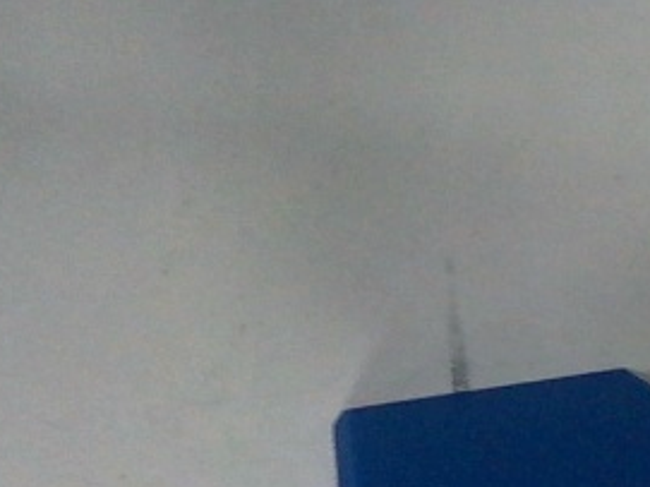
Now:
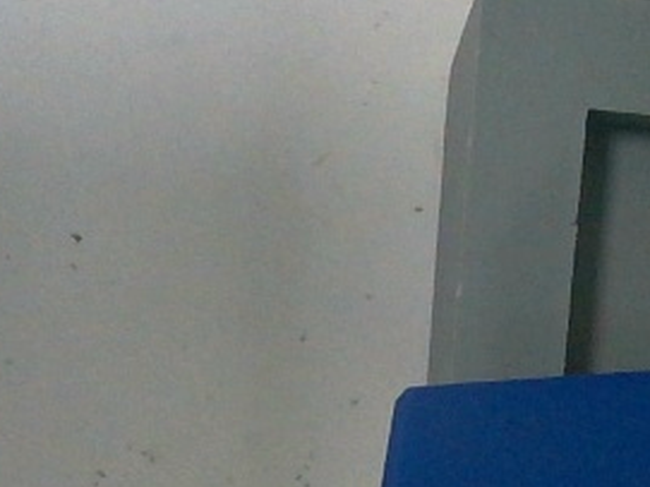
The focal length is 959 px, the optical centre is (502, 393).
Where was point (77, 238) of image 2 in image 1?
out of view
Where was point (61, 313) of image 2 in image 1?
out of view
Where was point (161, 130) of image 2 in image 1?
out of view
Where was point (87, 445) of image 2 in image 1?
out of view
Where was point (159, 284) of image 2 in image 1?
out of view
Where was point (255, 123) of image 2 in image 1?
out of view
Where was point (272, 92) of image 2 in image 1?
out of view
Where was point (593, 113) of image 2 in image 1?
out of view
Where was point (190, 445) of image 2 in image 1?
out of view
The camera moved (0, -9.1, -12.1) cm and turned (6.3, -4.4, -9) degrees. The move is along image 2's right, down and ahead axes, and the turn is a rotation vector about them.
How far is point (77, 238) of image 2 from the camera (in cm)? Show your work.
Same point in image 1: out of view, so can't triangulate
Depth by eye ≈ 21.2 cm
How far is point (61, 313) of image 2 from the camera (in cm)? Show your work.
Same point in image 1: out of view, so can't triangulate
Depth by eye ≈ 21.3 cm
